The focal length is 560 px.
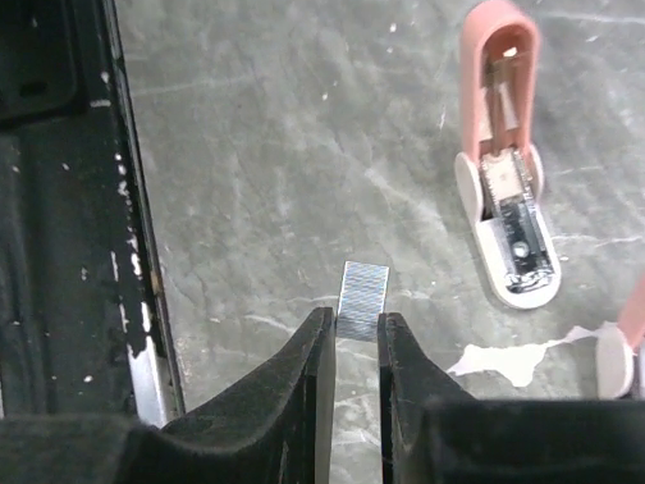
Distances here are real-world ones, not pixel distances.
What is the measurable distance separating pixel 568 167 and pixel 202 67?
0.537 ft

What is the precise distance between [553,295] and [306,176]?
0.364 ft

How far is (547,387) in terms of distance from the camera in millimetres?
210

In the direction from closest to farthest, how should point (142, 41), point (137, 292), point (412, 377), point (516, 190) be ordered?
point (412, 377), point (516, 190), point (137, 292), point (142, 41)

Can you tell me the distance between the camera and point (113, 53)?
25.4 centimetres

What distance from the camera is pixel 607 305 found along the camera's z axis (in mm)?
214

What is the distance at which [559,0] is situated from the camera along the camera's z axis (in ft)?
0.802

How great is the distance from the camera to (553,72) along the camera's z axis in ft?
0.778

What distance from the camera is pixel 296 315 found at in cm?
22.3

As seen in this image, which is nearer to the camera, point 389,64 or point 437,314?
point 437,314

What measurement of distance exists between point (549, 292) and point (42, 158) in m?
0.214

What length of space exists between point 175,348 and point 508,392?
132 millimetres

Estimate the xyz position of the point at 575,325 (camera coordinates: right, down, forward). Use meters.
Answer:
(0.102, 0.034, 0.214)

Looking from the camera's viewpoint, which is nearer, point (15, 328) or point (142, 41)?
point (15, 328)

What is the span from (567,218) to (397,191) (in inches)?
2.84

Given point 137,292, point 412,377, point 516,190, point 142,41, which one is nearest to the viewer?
point 412,377

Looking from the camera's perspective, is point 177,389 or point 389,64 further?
point 389,64

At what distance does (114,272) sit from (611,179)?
209mm

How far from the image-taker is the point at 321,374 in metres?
0.101

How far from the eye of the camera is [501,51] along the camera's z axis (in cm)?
17.4

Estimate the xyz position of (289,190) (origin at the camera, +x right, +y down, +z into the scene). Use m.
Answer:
(-0.013, -0.021, 0.234)

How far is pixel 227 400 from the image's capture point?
88 mm

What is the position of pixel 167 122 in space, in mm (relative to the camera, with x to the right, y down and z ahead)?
(-65, -51, 245)
